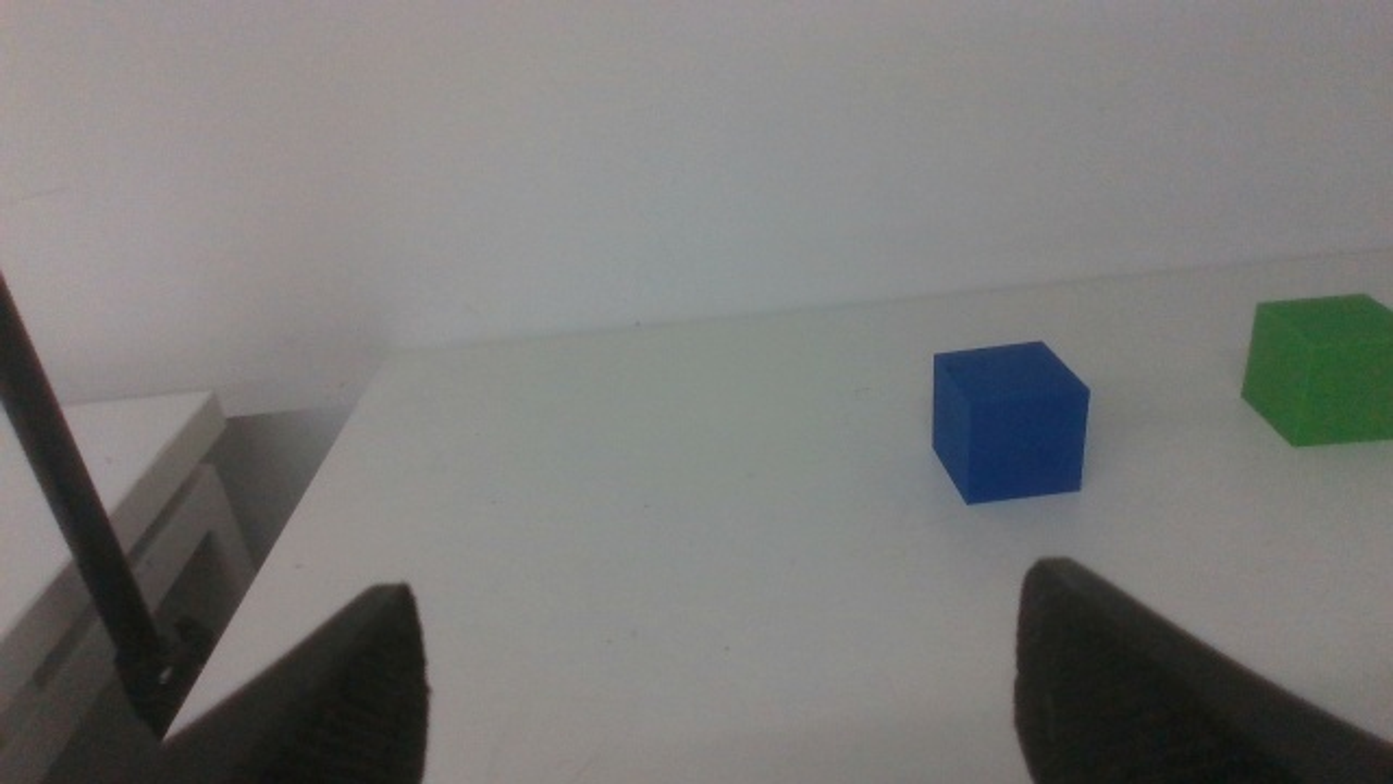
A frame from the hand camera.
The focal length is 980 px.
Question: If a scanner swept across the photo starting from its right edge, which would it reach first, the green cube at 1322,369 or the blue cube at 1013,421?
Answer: the green cube

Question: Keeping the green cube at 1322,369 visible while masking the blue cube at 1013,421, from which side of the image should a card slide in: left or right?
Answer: left

